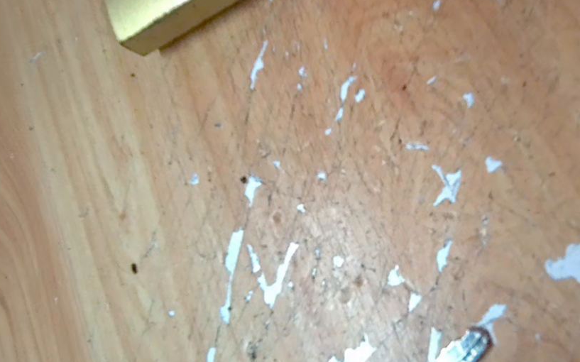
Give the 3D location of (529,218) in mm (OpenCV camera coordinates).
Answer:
(49, 7, 90)

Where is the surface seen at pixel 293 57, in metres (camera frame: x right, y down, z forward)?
(0.002, -0.030, 0.131)

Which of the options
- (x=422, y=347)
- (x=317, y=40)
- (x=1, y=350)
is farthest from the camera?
(x=1, y=350)

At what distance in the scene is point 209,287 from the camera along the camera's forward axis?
13.5 cm

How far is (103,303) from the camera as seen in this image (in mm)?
158

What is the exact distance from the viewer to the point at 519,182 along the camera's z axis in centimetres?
9.3

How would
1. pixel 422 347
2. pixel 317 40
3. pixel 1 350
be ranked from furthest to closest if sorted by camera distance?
1. pixel 1 350
2. pixel 317 40
3. pixel 422 347

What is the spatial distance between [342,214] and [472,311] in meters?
0.04

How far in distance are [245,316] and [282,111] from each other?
0.168 ft

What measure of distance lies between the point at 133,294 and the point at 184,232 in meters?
0.03

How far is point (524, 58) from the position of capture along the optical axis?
96 mm

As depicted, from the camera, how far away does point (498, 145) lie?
0.316 feet

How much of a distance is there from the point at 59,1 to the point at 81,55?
25 mm

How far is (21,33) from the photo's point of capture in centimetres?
20.3

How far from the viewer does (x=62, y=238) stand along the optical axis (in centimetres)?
17.3

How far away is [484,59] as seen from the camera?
0.331 feet

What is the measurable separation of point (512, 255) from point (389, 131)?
0.04 m

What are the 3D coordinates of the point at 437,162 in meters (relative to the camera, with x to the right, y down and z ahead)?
(0.034, -0.004, 0.104)

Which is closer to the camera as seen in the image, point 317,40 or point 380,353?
point 380,353

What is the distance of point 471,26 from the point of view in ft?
0.34

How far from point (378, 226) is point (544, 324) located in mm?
41

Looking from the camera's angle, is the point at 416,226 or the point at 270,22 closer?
the point at 416,226

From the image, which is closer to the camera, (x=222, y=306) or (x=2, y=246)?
(x=222, y=306)
